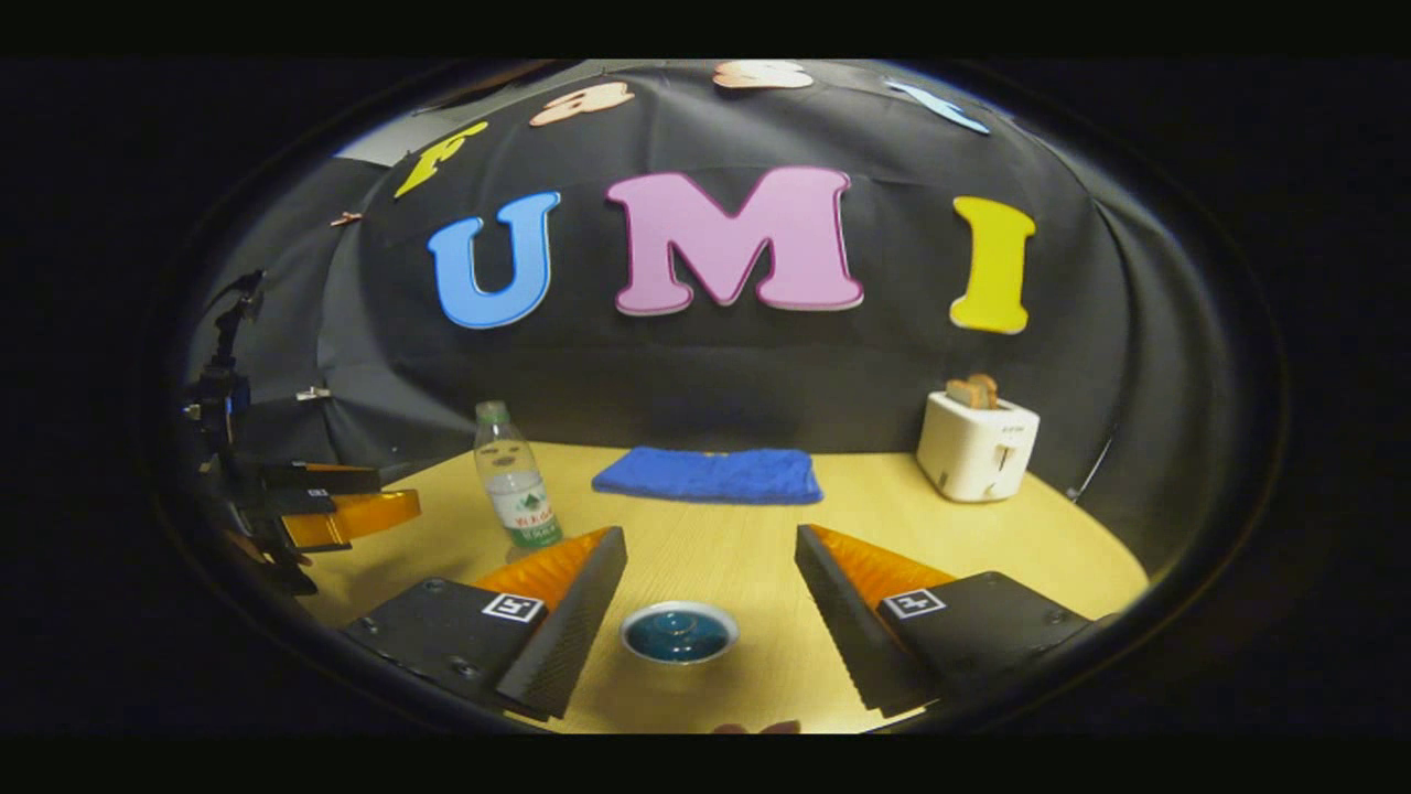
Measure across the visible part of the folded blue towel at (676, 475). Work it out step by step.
Real size ≈ 35.5 cm
Edge pixels: (598, 474), (815, 478)
Size in the image = √((815 − 598)² + (478 − 474)²) = 217 px
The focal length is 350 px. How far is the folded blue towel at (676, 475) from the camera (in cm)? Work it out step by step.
Distance = focal length × real size ÷ size in the image = 350 × 35.5 ÷ 217 = 57.3 cm
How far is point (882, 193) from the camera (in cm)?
43.5
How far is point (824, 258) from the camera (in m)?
0.499
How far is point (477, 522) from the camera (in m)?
0.423
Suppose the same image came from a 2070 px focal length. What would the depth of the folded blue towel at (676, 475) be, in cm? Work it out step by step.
Distance = focal length × real size ÷ size in the image = 2070 × 35.5 ÷ 217 = 338.6 cm
